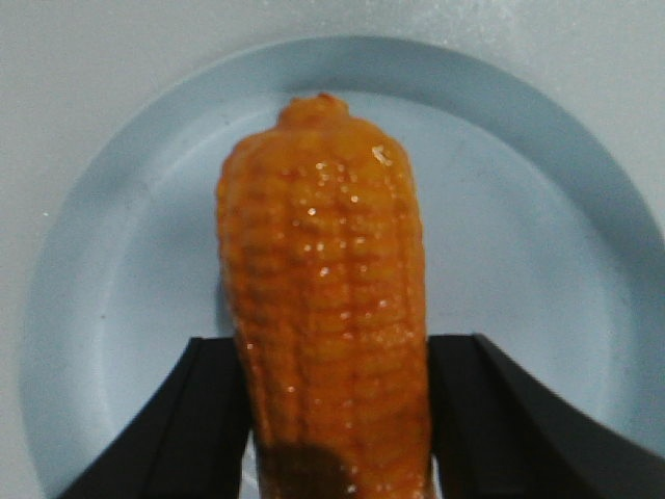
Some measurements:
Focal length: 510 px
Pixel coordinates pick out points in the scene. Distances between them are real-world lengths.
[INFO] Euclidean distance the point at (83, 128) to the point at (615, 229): 163 mm
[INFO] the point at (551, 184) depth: 157 mm
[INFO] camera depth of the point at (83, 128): 159 mm
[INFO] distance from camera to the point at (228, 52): 159 mm
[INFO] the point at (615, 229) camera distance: 152 mm
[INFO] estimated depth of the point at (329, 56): 149 mm
